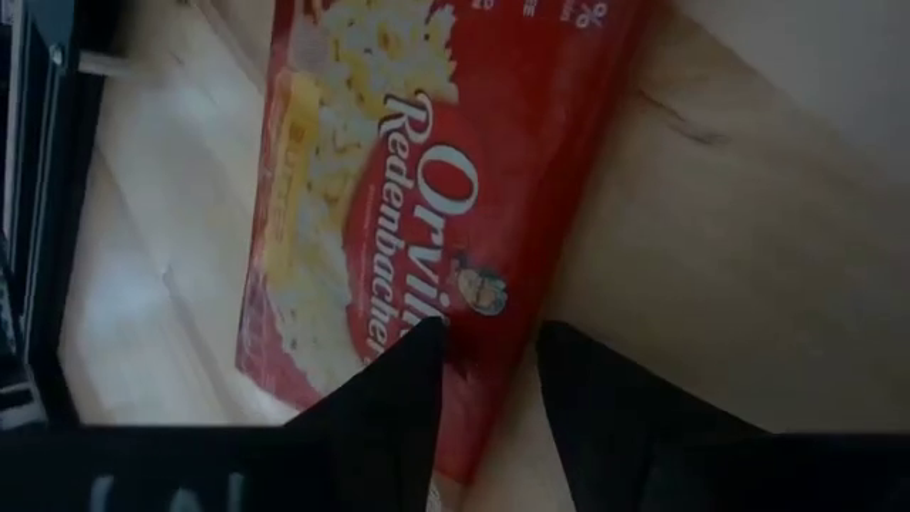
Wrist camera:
depth from camera for the popcorn bag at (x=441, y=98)
A: 99 millimeters B: 371 millimeters C: 51 millimeters D: 192 millimeters
A
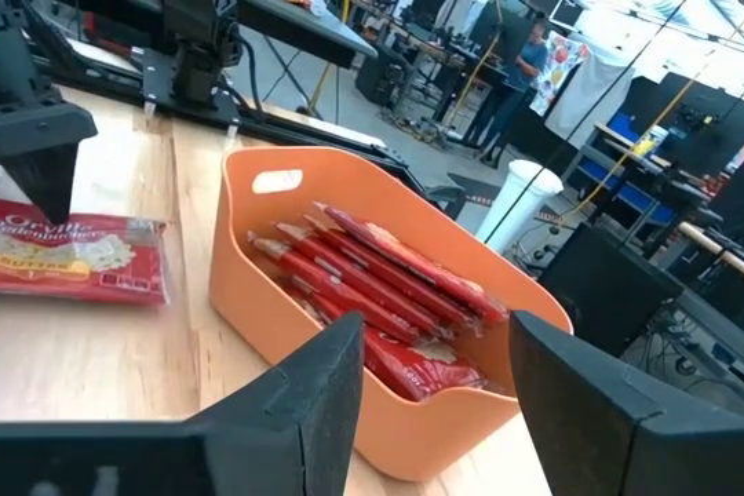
depth from camera for the popcorn bag at (x=91, y=259)
A: 76 millimeters B: 156 millimeters C: 320 millimeters
C
